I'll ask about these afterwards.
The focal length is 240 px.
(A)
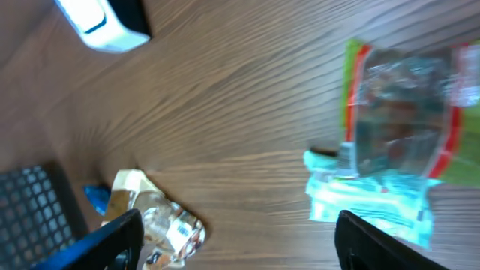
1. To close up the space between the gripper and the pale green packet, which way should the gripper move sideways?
Right
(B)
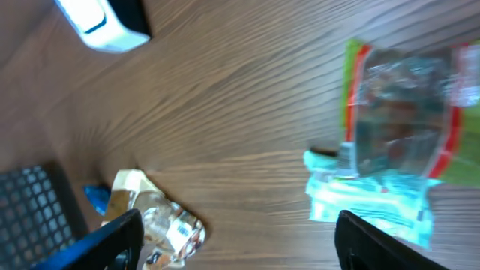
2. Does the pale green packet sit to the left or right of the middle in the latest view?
Right
